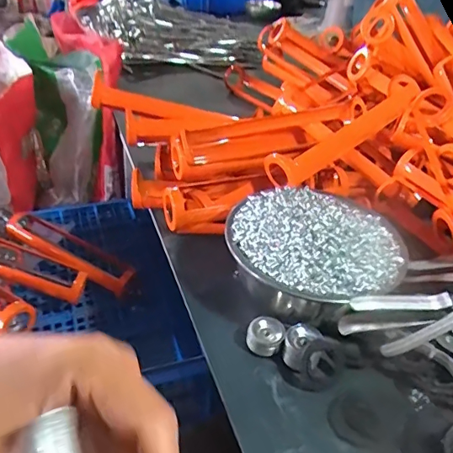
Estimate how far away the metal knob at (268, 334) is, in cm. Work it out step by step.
Endpoints: (265, 316), (265, 357)
True size ≈ 4.0 cm
Size in pixels = 357 − 316 = 41 px
Focal length ≈ 470 px
Depth = focal length × true size / size in pixels = 470 × 4.0 / 41 = 45.9 cm
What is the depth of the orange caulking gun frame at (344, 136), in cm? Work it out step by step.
Endpoints: (269, 180), (419, 89)
True size ≈ 22.8 cm
Size in pixels = √((419 − 269)² + (180 − 89)²) = 175 px
Depth = focal length × true size / size in pixels = 470 × 22.8 / 175 = 61.2 cm
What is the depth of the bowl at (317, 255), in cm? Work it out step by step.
Endpoints: (231, 253), (408, 253)
True size ≈ 19.0 cm
Size in pixels = 408 − 231 = 177 px
Depth = focal length × true size / size in pixels = 470 × 19.0 / 177 = 50.5 cm
